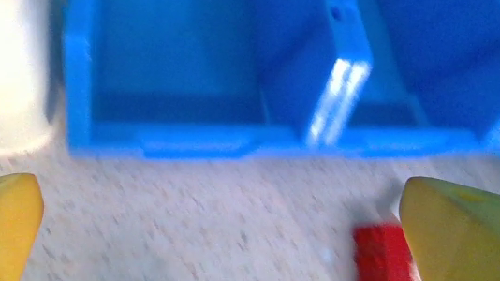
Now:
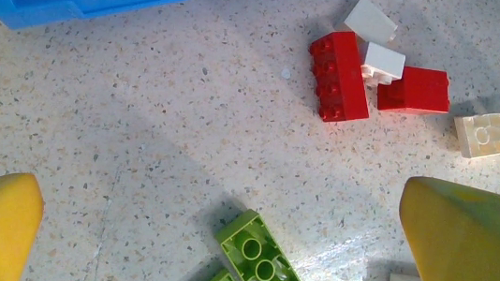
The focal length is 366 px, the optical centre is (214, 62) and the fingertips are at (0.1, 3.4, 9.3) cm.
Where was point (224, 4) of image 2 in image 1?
[272, 167]
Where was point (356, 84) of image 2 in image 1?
out of view
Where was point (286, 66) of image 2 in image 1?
[328, 248]
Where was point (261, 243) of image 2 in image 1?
out of view
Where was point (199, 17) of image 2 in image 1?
[247, 176]
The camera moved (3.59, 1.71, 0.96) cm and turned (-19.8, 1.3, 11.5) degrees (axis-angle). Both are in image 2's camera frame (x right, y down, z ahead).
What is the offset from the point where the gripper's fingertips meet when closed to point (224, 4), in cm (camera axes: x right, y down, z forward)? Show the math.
In image 1: (272, 167)
Lens distortion: small
With the camera's turn undone = (272, 167) rotated by (19.8, -1.3, -11.5) degrees = (268, 26)
Disparity in x = 268 − 224 = 44 px
Pixels from centre = 268 − 214 = 54 px
Depth = (focal length × move right − pixels from centre × move ahead) / disparity = (366 × 3.59 − 54 × 0.96) / 44 = (1313.94 − 51.84) / 44 = 1262.1 / 44 = 28.7 cm
Right of the camera = (x − centre x) × depth / focal length = (224 − 214) × 28.7 / 366 = 0.8 cm
Down from the camera = (y − centre y) × depth / focal length = (4 − 62) × 28.7 / 366 = -4.5 cm
Offset = (right, down, depth) − fingertips = (0.8, -4.5, 28.7) − (0.1, 3.4, 9.3) = (0.7, -7.9, 19.4) cm
Would closing now pinch that exact spot? no
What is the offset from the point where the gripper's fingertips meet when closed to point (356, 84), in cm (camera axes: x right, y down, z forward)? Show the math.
In image 1: out of view, so can't triangulate
Depth ≈ 25.7 cm
Right of the camera = (x − centre x) × depth / focal length = (356 − 214) × 25.7 / 366 = 10.0 cm
Down from the camera = (y − centre y) × depth / focal length = (84 − 62) × 25.7 / 366 = 1.5 cm
Offset = (right, down, depth) − fingertips = (10.0, 1.5, 25.7) − (0.1, 3.4, 9.3) = (9.9, -1.9, 16.4) cm
Would closing now pinch that exact spot? no
